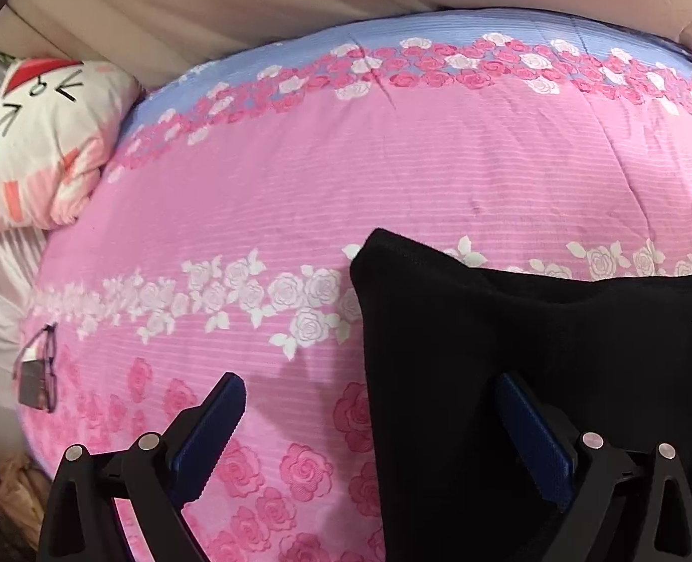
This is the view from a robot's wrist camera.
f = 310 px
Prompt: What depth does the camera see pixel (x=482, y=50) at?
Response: about 250 mm

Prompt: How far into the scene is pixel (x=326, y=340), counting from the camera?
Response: about 177 mm

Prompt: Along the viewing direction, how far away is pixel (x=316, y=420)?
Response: about 161 mm

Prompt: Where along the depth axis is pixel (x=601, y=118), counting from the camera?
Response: about 180 mm

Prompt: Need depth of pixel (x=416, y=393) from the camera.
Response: about 118 mm

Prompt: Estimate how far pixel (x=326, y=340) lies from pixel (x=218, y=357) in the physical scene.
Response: about 78 mm

